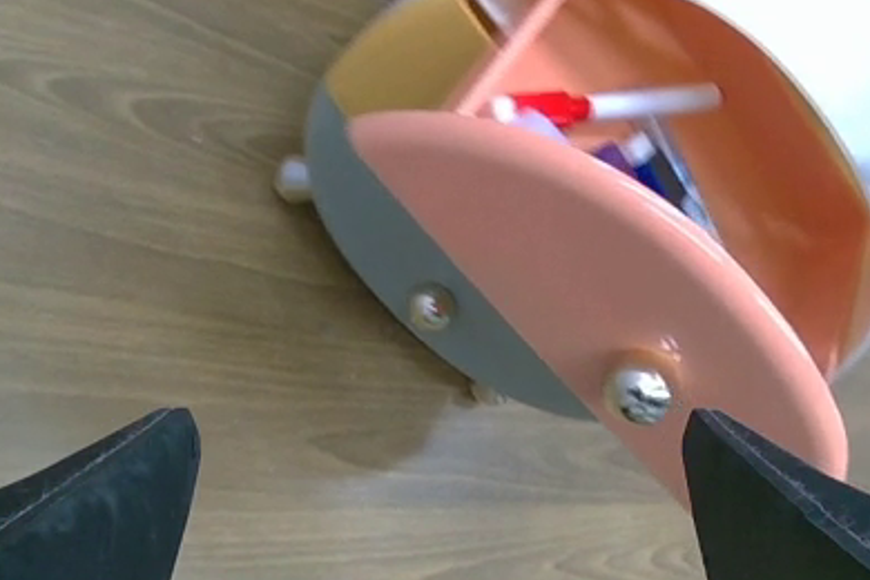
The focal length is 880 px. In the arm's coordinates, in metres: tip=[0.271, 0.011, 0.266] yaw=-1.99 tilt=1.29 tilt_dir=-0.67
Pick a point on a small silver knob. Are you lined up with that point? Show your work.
Small silver knob: pixel (639, 393)
Where the gripper would land if it went straight down: (20, 524)
Offset right in the image ≈ 0.112 m
Offset up in the image ≈ 0.031 m
Image right, in the arm's axes = (cos(yaw), sin(yaw)) = (cos(-1.99), sin(-1.99)) = (-0.407, -0.913)
Image up, in the arm's axes = (-sin(yaw), cos(yaw)) = (0.913, -0.407)
Move = offset right × image right + offset up × image up = 0.112 × (-0.407, -0.913) + 0.031 × (0.913, -0.407) = (-0.017, -0.115) m
Target = tip + move = (0.271, 0.011) + (-0.017, -0.115) = (0.254, -0.104) m
Distance to move = √((-0.017)² + (-0.115)²) = 0.116 m
Lined up (within 0.02 m)? 0.116 ≥ 0.02, so no
